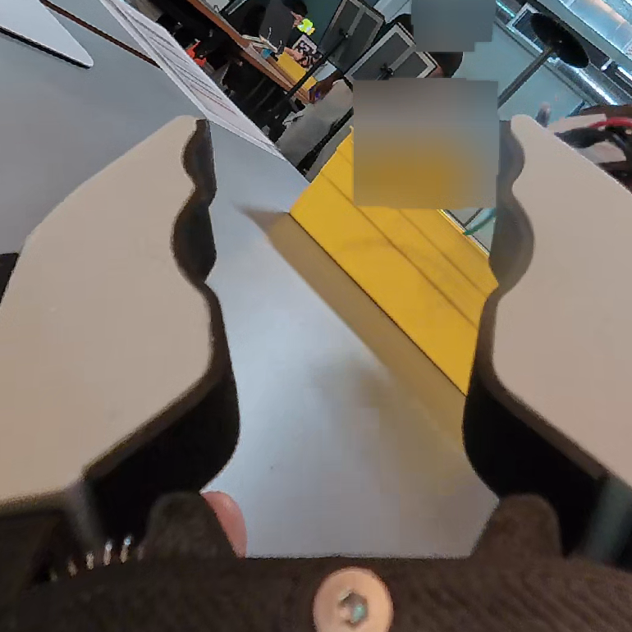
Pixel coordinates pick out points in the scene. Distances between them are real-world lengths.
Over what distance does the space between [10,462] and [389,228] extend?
548mm

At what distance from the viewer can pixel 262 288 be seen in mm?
401

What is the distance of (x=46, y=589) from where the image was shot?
0.059 meters

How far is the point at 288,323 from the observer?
1.296 ft

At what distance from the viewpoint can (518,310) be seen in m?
0.081

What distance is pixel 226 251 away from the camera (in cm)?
40.4

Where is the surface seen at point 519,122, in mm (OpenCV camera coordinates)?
(36, -35, 112)

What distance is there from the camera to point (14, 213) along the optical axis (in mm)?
248

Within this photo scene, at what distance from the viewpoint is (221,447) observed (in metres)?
0.082

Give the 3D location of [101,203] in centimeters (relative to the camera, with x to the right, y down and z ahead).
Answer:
(-3.2, -1.8, 10.0)

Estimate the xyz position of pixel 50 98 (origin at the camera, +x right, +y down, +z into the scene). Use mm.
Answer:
(-151, -126, 367)

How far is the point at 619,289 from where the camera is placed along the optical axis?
0.083 metres

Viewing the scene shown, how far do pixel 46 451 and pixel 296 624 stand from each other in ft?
0.102

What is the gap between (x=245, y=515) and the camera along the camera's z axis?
22.8 centimetres
